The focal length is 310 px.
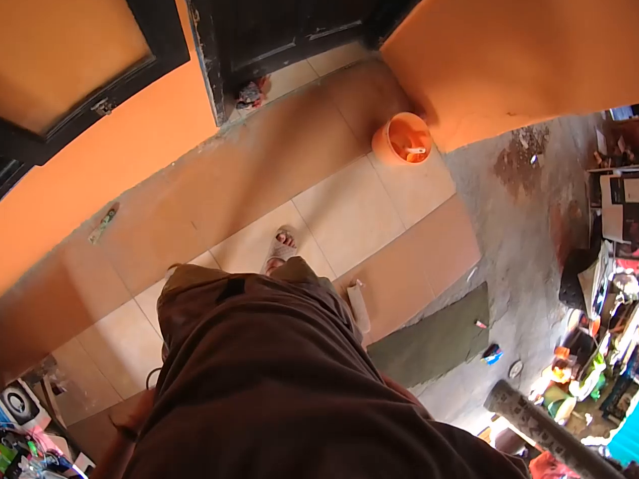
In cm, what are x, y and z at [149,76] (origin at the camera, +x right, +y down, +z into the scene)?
(-30.8, -31.2, 46.3)

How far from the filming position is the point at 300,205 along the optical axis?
1.292 metres

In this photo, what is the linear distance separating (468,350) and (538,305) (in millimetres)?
714

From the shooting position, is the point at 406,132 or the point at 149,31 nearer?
the point at 149,31

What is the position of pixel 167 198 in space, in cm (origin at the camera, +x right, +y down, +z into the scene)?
(-62.0, -17.2, 116.0)

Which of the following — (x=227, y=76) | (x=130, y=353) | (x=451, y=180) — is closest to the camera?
(x=227, y=76)

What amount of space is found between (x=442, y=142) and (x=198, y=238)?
125.7 cm

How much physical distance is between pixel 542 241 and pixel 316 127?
5.558 feet

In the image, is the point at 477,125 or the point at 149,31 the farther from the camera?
the point at 477,125

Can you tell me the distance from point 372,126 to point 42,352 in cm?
193.2

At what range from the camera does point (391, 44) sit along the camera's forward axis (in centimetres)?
121.2

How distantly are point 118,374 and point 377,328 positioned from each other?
4.061ft

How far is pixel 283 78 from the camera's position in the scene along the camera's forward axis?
3.943 ft

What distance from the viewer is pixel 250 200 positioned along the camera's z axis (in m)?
1.246

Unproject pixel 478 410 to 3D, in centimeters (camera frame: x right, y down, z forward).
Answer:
(119.7, 120.2, 178.3)

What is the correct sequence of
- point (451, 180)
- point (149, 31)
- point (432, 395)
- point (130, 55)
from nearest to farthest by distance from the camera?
point (149, 31) < point (130, 55) < point (451, 180) < point (432, 395)

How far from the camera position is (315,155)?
1286 mm

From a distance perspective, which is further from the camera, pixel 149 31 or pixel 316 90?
pixel 316 90

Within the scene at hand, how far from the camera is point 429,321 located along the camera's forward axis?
151.7cm

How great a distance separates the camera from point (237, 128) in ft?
3.951

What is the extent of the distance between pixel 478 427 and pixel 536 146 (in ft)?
6.629

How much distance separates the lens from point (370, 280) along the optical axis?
55.22 inches

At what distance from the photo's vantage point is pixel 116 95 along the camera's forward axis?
0.448 metres
